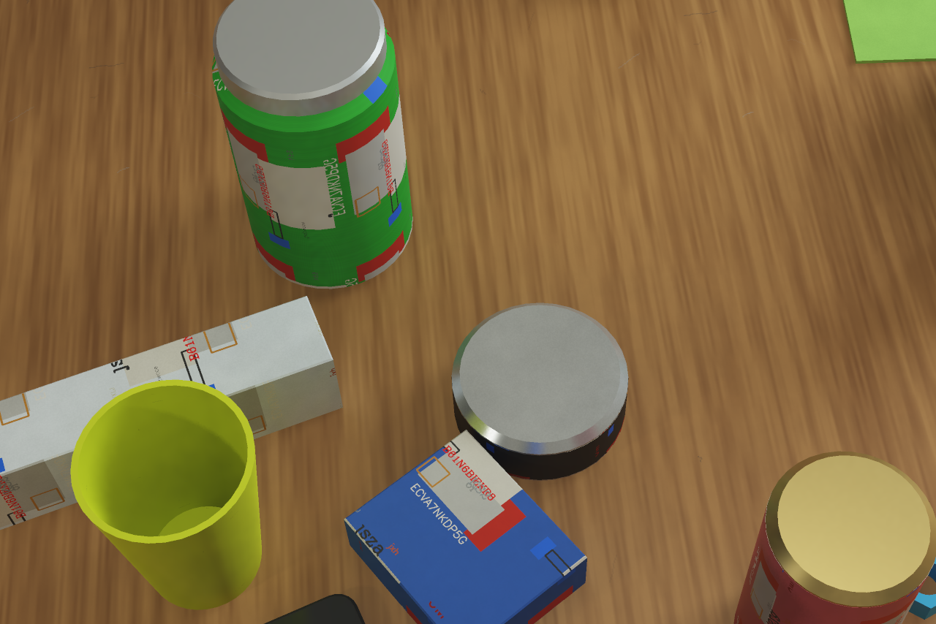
**How far does the camera sit from the cup at (172,486)?
(A) 71.4 centimeters (B) 41.7 centimeters**
A

**What depth would a depth sensor at the camera report for the jar at (315,135)?
(A) 129.2 centimeters (B) 69.4 centimeters**
B

**Distance between the cup at (172,486) and the jar at (315,135) please
(A) 17.7 centimeters (B) 30.3 centimeters (C) 51.9 centimeters**
A

**Using depth, how far is the spot at pixel (776,495) from the can at (540,389)?
(A) 29.3 centimeters (B) 15.9 centimeters**
B

**What's the depth to the box at (465,543)?
(A) 68.8 centimeters (B) 36.1 centimeters (C) 18.9 centimeters (D) 131.4 centimeters**
A

**What's the spatial distance between the box at (465,543) and the spot at pixel (246,517)?
(A) 10.1 centimeters (B) 103.7 centimeters (C) 47.7 centimeters (D) 22.0 centimeters**
A

**i need the depth for the spot at pixel (98,535)
(A) 73.0 centimeters (B) 127.4 centimeters (C) 41.8 centimeters**
A

